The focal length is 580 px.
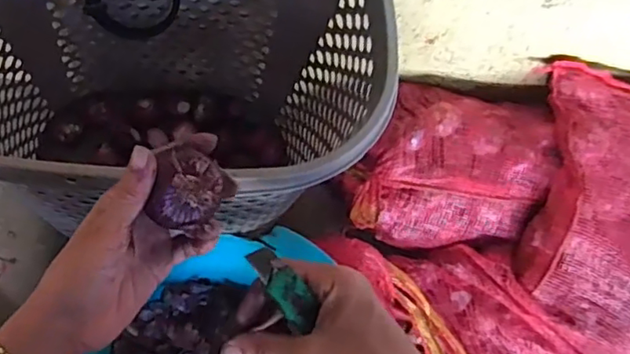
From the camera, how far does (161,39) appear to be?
79.5 centimetres

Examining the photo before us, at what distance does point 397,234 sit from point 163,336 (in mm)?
359

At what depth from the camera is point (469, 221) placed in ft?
2.82

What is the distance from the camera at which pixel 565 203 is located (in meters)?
0.80

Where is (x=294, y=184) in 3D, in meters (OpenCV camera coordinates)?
(-0.020, 0.006, 0.498)

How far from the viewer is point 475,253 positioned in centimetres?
85.8

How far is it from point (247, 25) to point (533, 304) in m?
0.51

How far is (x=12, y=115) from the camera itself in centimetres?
71.2

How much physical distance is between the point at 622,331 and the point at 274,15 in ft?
1.90

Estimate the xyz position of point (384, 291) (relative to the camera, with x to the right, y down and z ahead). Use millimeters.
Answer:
(89, 158, 843)

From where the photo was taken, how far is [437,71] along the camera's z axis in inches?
35.00

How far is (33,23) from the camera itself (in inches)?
26.57

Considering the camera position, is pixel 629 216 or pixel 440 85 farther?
pixel 440 85

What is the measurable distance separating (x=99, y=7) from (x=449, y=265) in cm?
57.9

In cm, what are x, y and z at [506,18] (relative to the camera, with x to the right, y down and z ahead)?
(23.2, -20.1, 79.9)

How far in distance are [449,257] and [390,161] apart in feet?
0.54

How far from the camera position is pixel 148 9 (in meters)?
0.73

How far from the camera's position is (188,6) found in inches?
28.56

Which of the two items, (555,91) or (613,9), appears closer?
(613,9)

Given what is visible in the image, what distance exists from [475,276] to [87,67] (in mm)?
622

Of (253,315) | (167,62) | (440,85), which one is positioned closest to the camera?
(253,315)

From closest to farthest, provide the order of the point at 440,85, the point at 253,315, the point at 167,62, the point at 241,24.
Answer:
1. the point at 253,315
2. the point at 241,24
3. the point at 167,62
4. the point at 440,85

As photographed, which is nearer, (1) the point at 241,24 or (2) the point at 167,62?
(1) the point at 241,24
